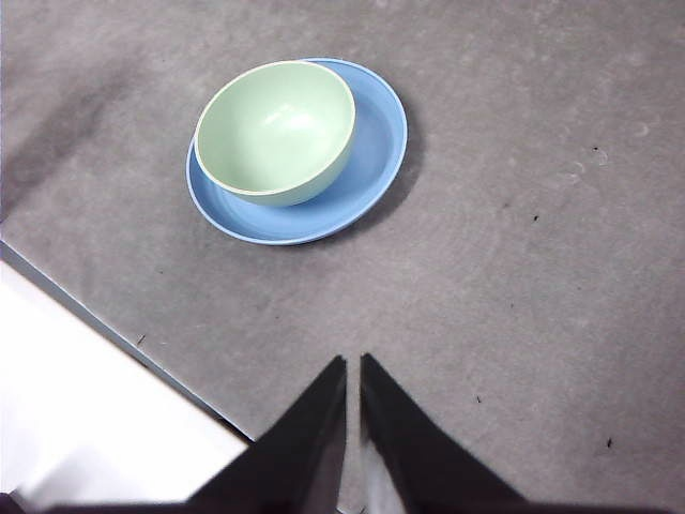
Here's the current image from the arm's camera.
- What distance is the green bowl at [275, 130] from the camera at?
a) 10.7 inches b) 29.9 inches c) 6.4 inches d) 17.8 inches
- d
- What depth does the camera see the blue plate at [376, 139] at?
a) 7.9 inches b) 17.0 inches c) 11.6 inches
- b
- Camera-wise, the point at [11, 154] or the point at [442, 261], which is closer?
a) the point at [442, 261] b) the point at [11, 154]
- a
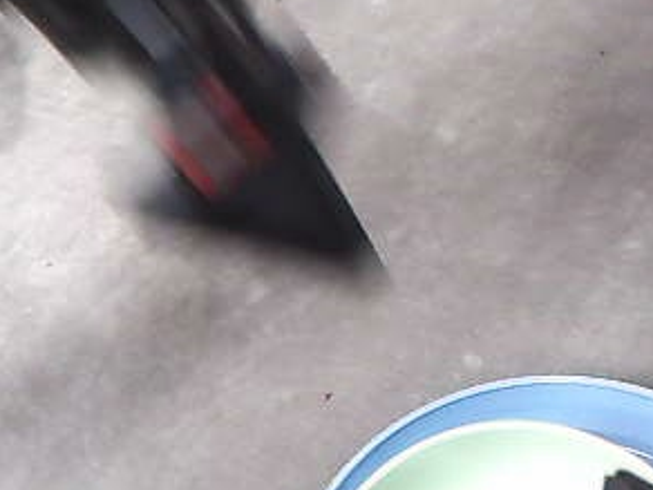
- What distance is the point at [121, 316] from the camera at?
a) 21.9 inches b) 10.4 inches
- a
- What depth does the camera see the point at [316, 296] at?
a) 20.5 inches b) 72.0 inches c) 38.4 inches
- a
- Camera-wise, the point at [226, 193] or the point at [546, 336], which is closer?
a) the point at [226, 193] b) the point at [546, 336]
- a
